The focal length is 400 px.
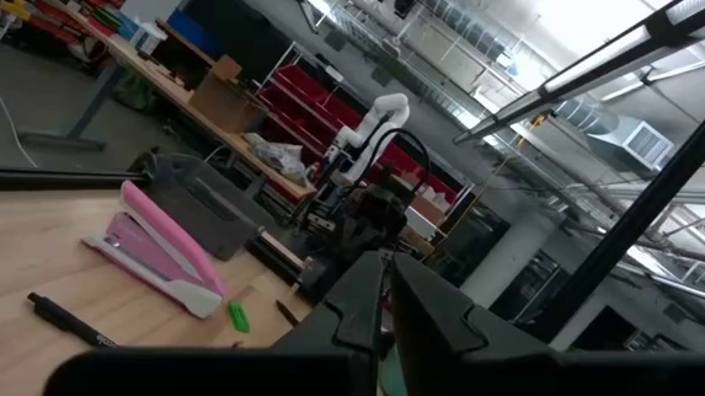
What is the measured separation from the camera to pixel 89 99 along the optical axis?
106.40 inches

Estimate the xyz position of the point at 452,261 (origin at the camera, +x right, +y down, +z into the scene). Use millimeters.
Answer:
(1194, 761, 4760)

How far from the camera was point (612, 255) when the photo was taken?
2.364 ft

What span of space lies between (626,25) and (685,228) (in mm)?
2437

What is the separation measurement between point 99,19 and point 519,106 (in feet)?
10.373

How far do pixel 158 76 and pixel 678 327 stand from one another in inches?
226.88

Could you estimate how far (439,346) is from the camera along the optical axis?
66 millimetres

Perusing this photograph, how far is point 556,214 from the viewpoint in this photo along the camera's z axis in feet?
15.860

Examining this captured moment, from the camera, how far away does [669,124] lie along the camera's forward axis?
342.9 cm

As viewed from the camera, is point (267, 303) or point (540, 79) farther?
point (540, 79)

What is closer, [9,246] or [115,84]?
[9,246]

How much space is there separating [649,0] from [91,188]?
10.320 feet

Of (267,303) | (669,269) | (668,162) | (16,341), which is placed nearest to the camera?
(16,341)

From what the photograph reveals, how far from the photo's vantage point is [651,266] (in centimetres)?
449.1

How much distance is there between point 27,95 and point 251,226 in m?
3.234

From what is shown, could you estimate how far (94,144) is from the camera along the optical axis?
2.845m

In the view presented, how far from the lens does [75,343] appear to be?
32.6cm

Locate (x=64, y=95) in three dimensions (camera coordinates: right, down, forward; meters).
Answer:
(-2.466, -0.879, 3.406)

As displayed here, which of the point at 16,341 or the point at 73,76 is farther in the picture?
the point at 73,76

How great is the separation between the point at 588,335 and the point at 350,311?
5354 millimetres

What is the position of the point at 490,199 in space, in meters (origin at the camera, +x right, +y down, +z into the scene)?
(1.673, 0.024, 4.830)

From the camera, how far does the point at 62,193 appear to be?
0.502m

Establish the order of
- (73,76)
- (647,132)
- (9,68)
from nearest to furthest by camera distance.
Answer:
(9,68) < (647,132) < (73,76)
